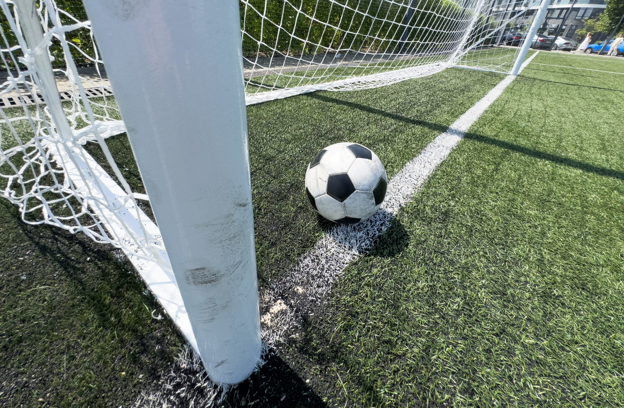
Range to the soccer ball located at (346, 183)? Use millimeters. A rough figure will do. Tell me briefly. Somewhere near 844mm.
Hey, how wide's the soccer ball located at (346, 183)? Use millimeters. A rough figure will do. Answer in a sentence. I'd say 215mm.
